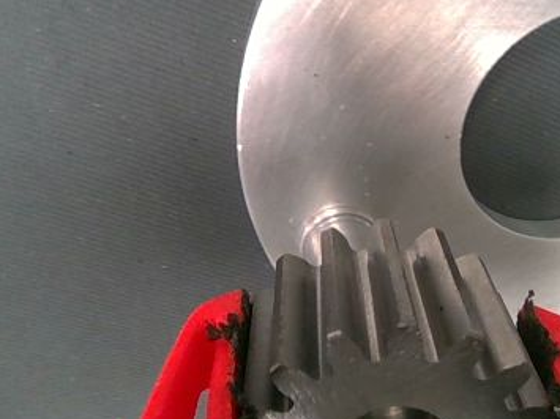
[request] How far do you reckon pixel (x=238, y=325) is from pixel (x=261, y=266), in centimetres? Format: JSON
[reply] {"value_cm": 5.9}
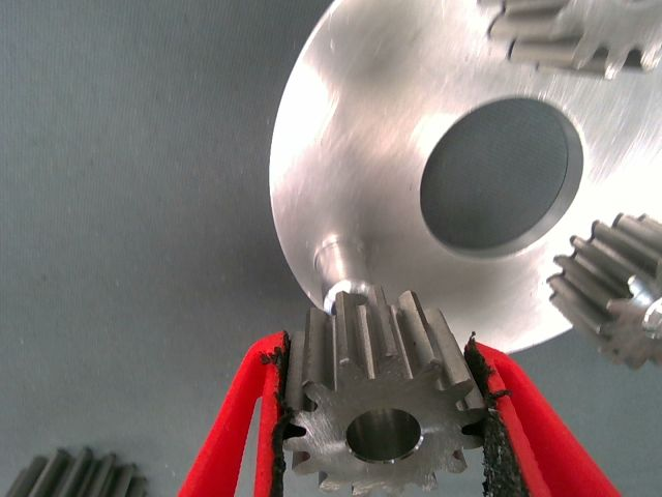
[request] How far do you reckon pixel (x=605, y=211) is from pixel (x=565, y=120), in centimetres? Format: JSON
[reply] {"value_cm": 3.6}
